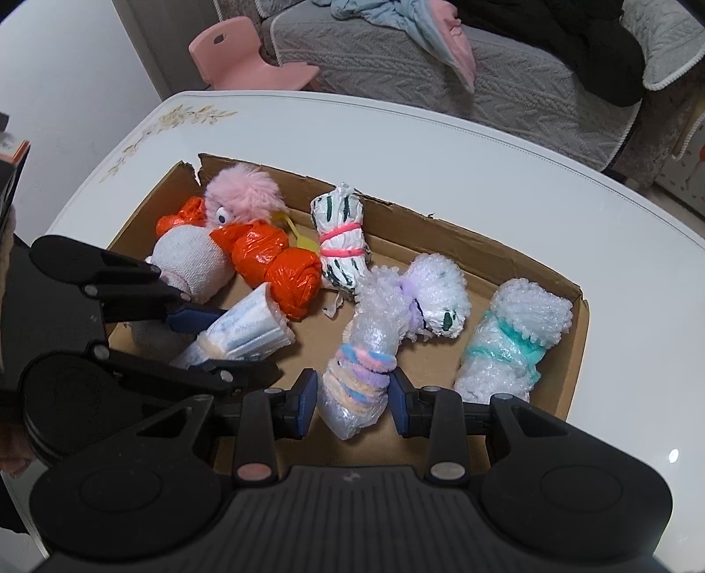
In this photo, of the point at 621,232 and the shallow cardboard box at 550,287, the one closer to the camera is the shallow cardboard box at 550,287.
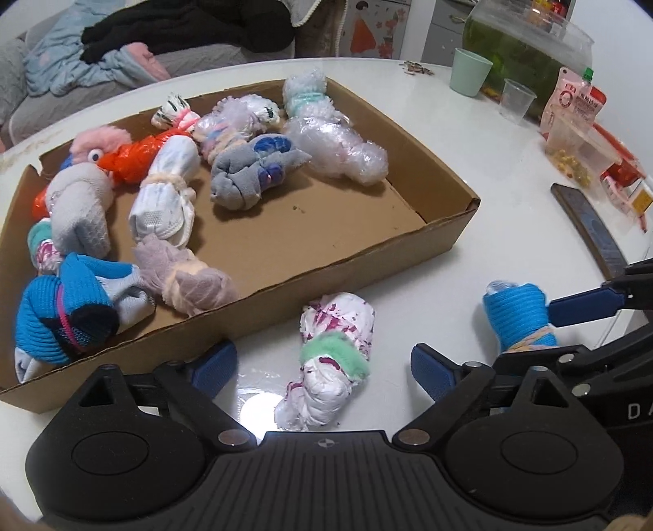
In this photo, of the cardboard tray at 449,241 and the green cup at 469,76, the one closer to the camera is the cardboard tray.
